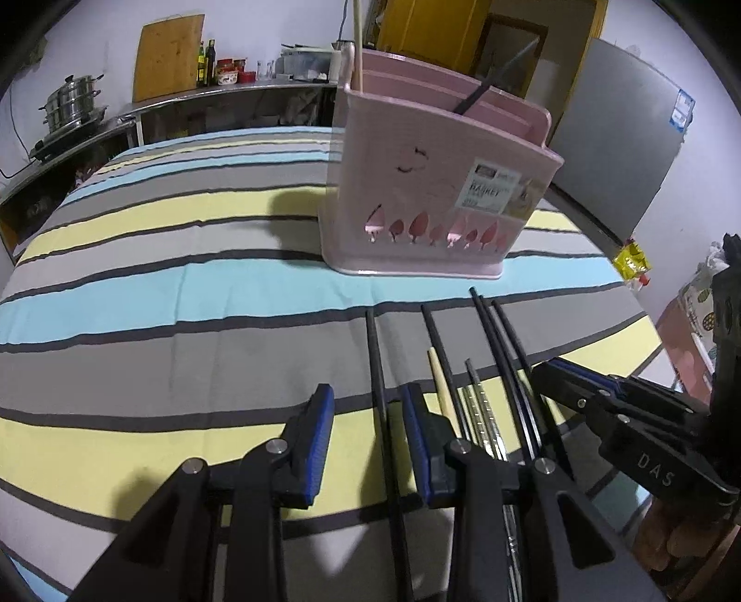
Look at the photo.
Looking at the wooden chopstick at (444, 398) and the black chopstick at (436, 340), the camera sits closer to the wooden chopstick.
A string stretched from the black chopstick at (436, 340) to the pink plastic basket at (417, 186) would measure 3 inches.
